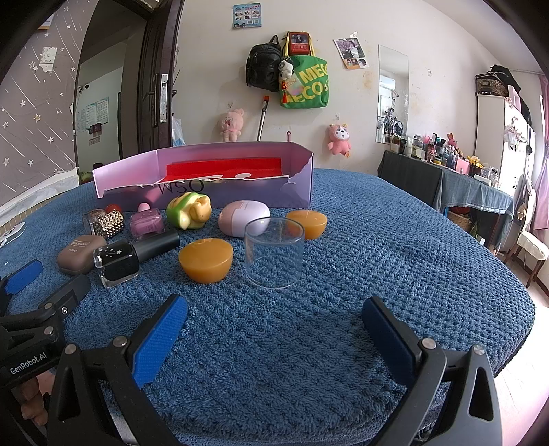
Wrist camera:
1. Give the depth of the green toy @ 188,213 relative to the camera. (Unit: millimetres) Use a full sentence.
The distance between the lens and the green toy @ 188,213 is 185mm.
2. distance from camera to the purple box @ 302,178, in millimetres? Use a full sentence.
From the viewpoint of this photo, the purple box @ 302,178 is 234mm away.
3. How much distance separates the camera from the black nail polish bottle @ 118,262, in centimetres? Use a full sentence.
The distance from the camera to the black nail polish bottle @ 118,262 is 11.8cm.
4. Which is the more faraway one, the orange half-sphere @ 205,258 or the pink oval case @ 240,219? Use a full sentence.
Out of the orange half-sphere @ 205,258 and the pink oval case @ 240,219, the one further from the camera is the pink oval case.
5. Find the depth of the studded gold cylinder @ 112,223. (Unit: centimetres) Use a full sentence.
The estimated depth of the studded gold cylinder @ 112,223 from the camera is 17.5cm.
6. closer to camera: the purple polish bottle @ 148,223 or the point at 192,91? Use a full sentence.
Comparing the purple polish bottle @ 148,223 and the point at 192,91, the smaller distance from the camera belongs to the purple polish bottle @ 148,223.
